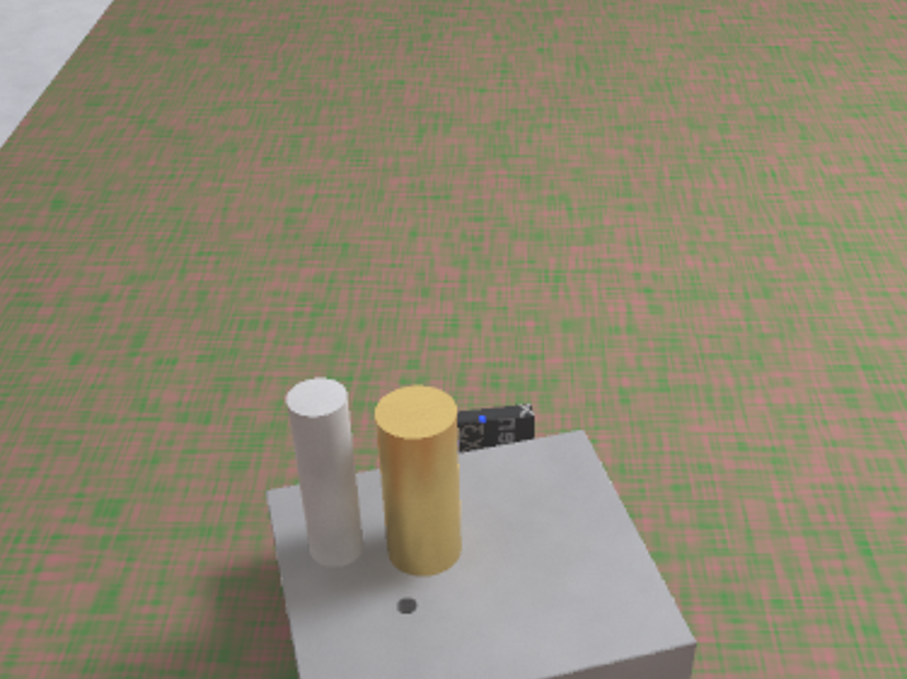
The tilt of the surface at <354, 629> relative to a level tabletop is 0°.
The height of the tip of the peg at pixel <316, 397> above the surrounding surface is 2.7 inches.
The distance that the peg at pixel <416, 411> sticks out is 2.5 inches.
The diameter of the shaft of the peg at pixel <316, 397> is 0.7 inches.
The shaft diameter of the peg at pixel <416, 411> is 1.0 inches.
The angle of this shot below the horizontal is 36°.
